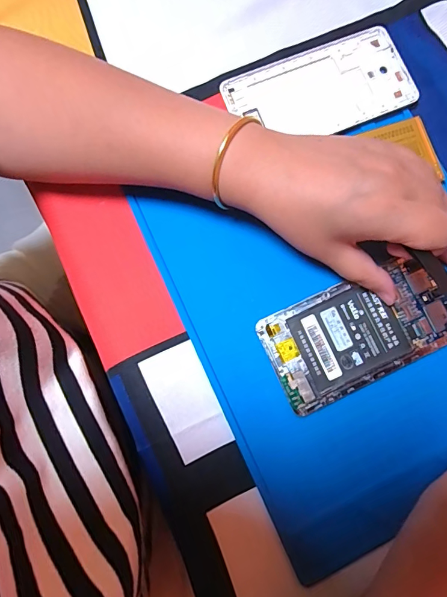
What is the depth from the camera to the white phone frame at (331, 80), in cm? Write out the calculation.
Edges: (228, 110), (396, 49)
Physical size parallel to the image plane ≈ 14.1 cm
Apparent size = sqrt((396 - 228)^2 + (110 - 49)^2) = 179 px
Focal length ≈ 400 px
Depth = focal length * physical size / apparent size = 400 * 14.1 / 179 = 31.5 cm
